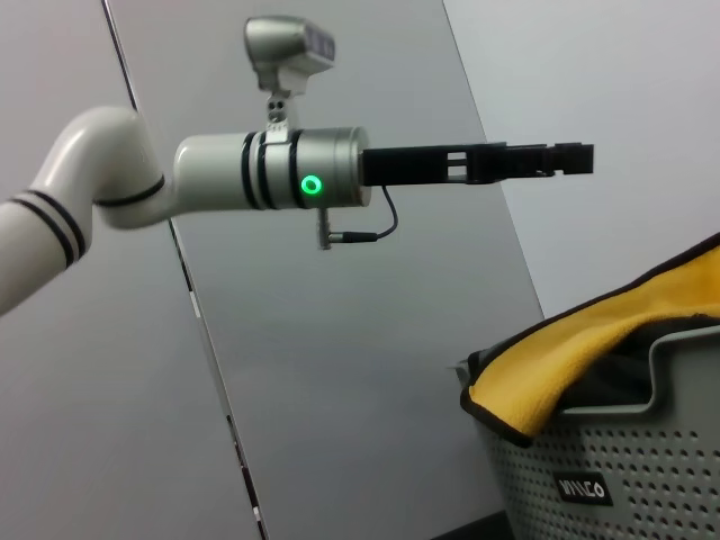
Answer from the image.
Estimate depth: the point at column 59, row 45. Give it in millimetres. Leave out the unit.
728
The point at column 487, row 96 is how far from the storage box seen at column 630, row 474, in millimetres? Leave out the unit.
554
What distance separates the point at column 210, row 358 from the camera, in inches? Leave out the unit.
27.9
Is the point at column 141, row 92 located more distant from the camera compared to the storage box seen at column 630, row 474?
Yes.
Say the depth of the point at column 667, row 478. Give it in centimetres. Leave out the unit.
37.7
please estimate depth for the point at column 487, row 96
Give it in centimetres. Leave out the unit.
84.3
